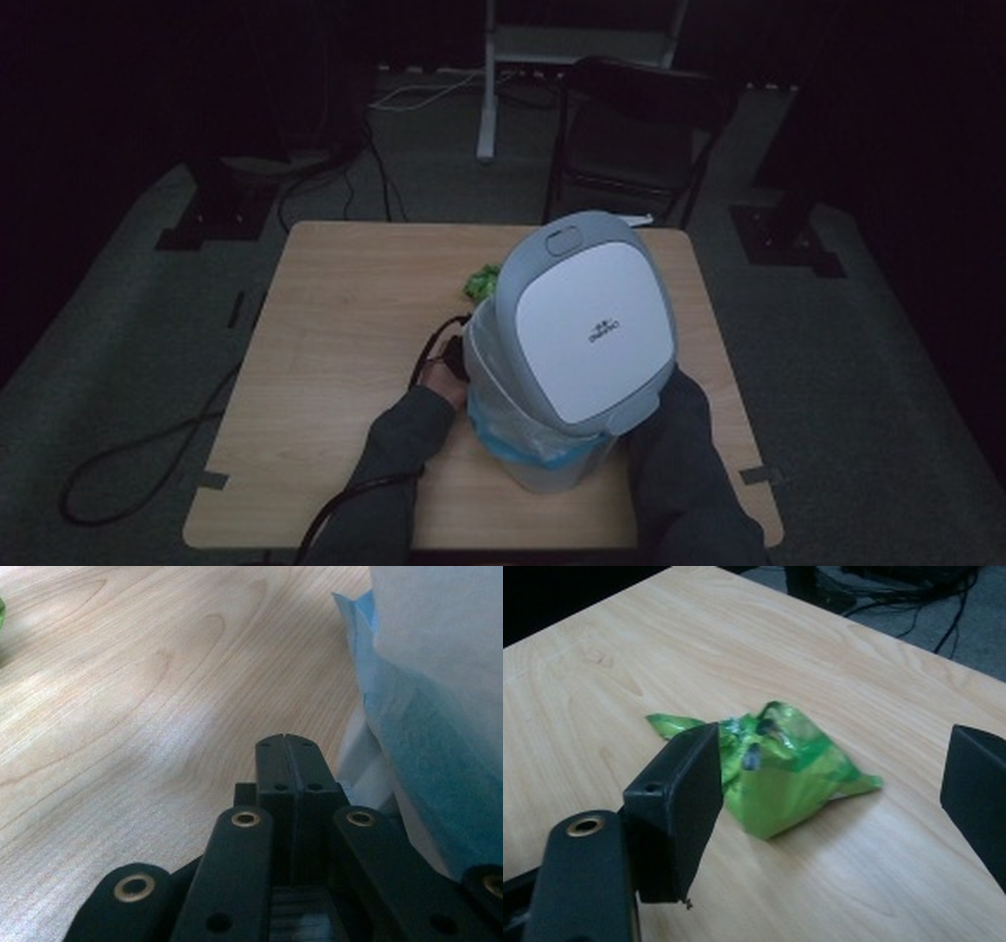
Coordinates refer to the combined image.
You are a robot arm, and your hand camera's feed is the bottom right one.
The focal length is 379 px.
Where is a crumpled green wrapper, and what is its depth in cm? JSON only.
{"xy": [774, 766], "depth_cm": 18.5}
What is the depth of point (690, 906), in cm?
20.3
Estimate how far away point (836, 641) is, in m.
0.351
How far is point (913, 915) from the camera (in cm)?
18.6
